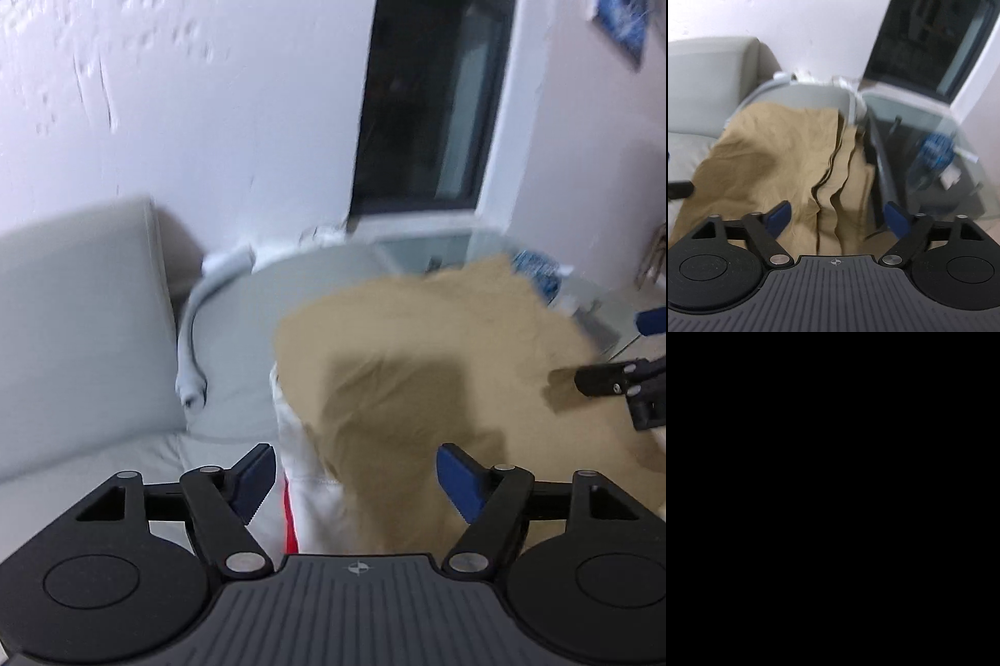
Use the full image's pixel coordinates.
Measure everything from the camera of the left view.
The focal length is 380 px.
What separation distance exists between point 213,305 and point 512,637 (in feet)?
1.541

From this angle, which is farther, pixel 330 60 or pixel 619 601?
pixel 330 60

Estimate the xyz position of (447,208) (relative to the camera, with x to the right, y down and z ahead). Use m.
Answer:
(0.284, -0.319, 0.886)

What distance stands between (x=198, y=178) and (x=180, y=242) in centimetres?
10.5

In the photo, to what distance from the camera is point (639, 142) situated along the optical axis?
3.716 ft

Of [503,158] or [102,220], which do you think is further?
[503,158]

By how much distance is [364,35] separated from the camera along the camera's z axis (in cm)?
50.3

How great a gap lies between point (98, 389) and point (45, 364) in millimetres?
83

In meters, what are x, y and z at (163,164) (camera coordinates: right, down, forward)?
(-0.259, -0.254, 0.485)

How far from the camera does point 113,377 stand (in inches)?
16.64

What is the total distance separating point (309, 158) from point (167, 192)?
0.242 metres

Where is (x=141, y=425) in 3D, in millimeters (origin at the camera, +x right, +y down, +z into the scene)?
(-228, 105, 395)

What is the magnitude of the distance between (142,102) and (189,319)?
1.093 ft

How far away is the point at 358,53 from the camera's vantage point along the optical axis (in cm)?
52.1

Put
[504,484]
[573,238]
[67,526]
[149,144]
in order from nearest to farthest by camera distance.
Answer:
[67,526]
[504,484]
[149,144]
[573,238]

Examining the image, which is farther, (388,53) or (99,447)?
(388,53)

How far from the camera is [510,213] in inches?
36.37

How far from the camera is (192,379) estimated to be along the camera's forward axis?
411 mm

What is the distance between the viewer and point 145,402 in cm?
42.8

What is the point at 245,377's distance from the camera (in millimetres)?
379

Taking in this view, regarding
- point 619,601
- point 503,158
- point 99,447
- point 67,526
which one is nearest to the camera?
point 619,601

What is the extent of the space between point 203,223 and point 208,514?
1.838ft

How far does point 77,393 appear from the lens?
40.0cm
